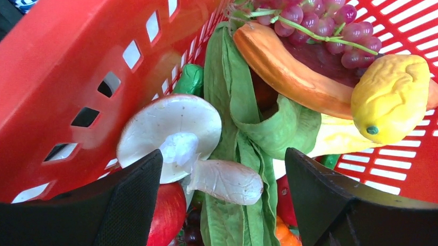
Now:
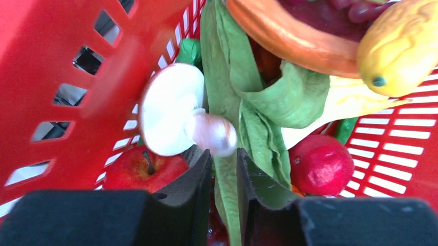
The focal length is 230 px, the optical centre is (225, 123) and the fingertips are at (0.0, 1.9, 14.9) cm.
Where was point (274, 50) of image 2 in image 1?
[274, 85]
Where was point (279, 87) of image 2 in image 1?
[275, 120]
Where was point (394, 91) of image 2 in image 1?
[385, 140]
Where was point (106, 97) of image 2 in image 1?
[111, 120]
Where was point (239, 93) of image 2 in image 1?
[237, 124]
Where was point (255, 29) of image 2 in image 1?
[259, 64]
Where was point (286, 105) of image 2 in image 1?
[281, 137]
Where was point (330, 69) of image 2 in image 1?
[323, 108]
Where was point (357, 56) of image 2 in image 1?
[352, 102]
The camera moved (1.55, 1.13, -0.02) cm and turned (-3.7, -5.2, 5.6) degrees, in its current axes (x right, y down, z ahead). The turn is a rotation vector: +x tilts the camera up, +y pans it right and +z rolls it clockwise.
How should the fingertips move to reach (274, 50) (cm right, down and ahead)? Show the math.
Same point in image 1: (274, 85)
Lens distortion: small
Corrected for the turn = (274, 85) rotated by (3.7, 5.2, -5.6) degrees = (292, 63)
Parallax in x = 292 - 274 = 18 px
Pixels from centre = 292 - 225 = 67 px
Depth = (focal length * move right - pixels from centre * move ahead) / parallax = (230 * 1.55 - 67 * (-0.02)) / 18 = (356.5 - (-1.34)) / 18 = 357.84 / 18 = 19.9 cm
Right of the camera = (x - centre x) * depth / focal length = (274 - 225) * 19.9 / 230 = 4.2 cm
Down from the camera = (y - centre y) * depth / focal length = (50 - 123) * 19.9 / 230 = -6.3 cm
From the fingertips = (right, down, depth) - fingertips = (4.2, -6.3, 19.9) - (0.0, 1.9, 14.9) = (4.2, -8.2, 5.0) cm
Between the fingers? no
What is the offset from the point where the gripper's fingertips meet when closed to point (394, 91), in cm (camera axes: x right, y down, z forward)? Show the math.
Same point in image 1: (385, 140)
Lens distortion: small
Corrected for the turn = (385, 140) rotated by (3.7, 5.2, -5.6) degrees = (418, 108)
Parallax in x = 418 - 394 = 24 px
Pixels from centre = 418 - 225 = 193 px
Depth = (focal length * move right - pixels from centre * move ahead) / parallax = (230 * 1.55 - 193 * (-0.02)) / 24 = (356.5 - (-3.86)) / 24 = 360.36 / 24 = 15.0 cm
Right of the camera ~ 11.2 cm
Down from the camera ~ -2.1 cm
From the fingertips = (right, down, depth) - fingertips = (11.2, -2.1, 15.0) - (0.0, 1.9, 14.9) = (11.2, -4.0, 0.1) cm
Between the fingers? no
